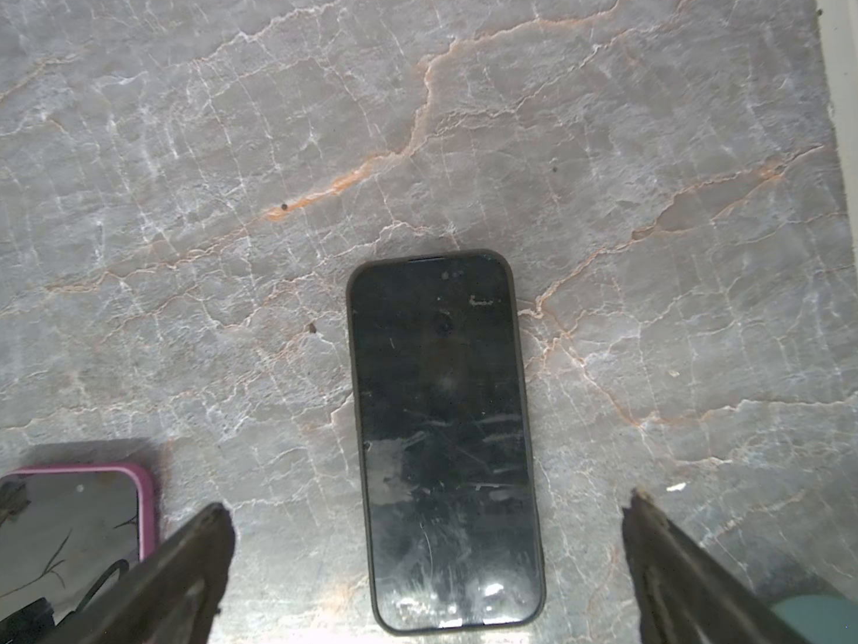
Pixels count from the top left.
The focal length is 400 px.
### If this image were split down the middle into two tiles, which tile would hold the purple-rimmed phone, left or right?
Left.

### If someone accidentally deleted half the image and the purple-rimmed phone vanished, which half went, right or left?
Left.

